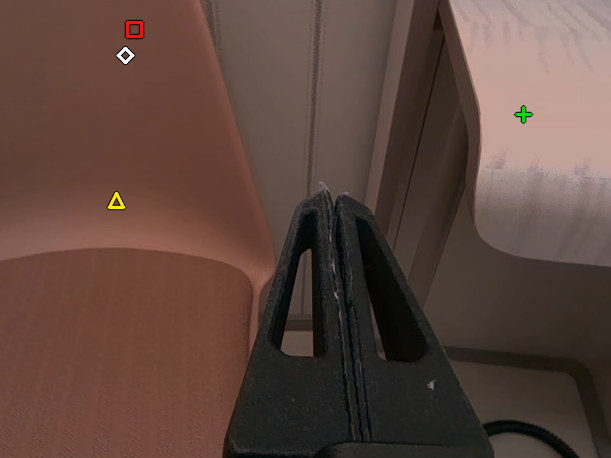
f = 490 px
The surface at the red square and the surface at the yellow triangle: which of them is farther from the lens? the surface at the yellow triangle
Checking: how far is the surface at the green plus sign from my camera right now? 0.257 meters
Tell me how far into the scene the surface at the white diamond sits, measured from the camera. 0.435 meters
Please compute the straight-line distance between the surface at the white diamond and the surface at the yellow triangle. 0.176 meters
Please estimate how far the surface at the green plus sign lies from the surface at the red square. 0.329 meters
